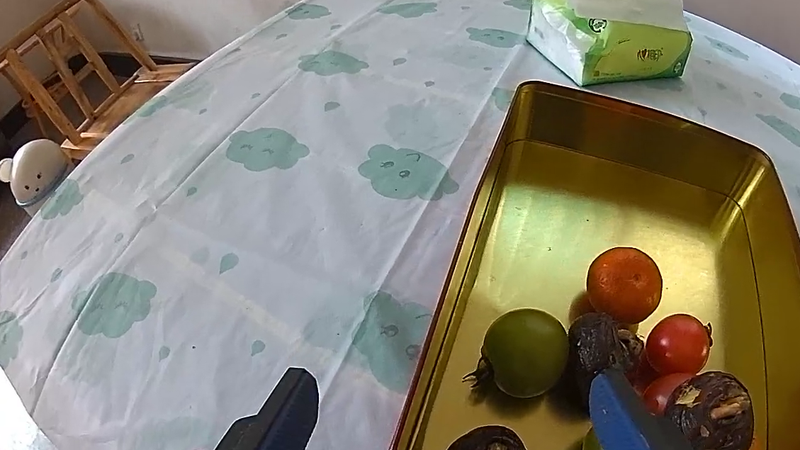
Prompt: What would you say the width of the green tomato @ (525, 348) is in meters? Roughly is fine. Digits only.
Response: 0.03

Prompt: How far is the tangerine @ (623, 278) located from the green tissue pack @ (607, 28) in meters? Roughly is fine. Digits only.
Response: 0.24

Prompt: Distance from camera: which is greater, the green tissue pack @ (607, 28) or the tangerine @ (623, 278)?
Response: green tissue pack

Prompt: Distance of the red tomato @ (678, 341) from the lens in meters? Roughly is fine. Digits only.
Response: 0.18

